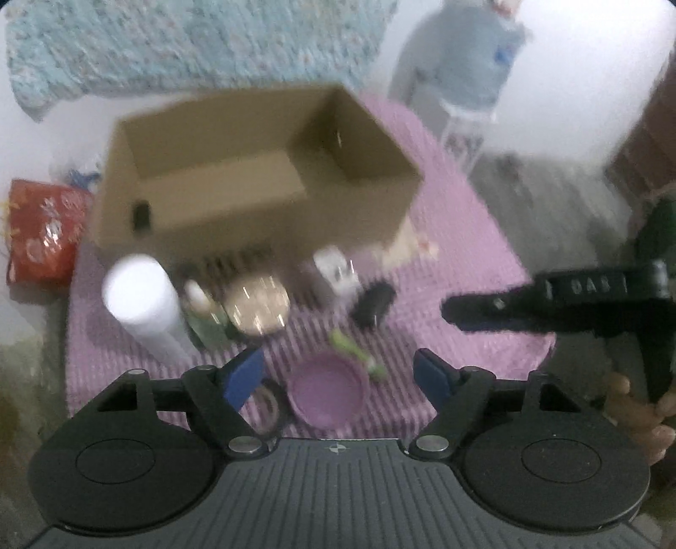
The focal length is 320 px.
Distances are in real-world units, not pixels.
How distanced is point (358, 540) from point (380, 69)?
3.977 feet

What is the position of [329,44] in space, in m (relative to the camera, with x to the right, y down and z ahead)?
(-0.031, -0.742, 0.803)

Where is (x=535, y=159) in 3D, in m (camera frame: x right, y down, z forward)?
(1.234, -0.747, 1.612)

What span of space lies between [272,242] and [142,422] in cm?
22.0

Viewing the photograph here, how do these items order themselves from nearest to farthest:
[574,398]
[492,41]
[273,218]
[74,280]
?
[574,398]
[273,218]
[74,280]
[492,41]

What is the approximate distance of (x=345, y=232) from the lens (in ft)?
0.990

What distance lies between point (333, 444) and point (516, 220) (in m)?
1.446

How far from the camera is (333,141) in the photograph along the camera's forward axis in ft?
1.426

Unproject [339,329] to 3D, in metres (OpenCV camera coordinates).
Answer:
(0.000, 0.051, 0.317)

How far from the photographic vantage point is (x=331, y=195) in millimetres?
246

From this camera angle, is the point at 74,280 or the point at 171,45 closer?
the point at 74,280

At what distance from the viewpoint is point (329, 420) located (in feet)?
0.864

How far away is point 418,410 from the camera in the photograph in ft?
0.936

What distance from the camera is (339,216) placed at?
27.5cm

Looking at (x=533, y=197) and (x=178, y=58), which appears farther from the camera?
(x=533, y=197)

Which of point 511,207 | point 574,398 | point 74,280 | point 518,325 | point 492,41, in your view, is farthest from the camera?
point 511,207

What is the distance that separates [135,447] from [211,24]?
99.7 centimetres

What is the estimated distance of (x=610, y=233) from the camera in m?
1.422

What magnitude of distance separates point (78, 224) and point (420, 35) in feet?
3.989

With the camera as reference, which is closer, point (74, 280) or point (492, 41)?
point (74, 280)

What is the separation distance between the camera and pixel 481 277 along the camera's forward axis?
388 millimetres

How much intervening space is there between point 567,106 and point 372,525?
2059 mm

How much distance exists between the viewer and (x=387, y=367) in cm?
30.4
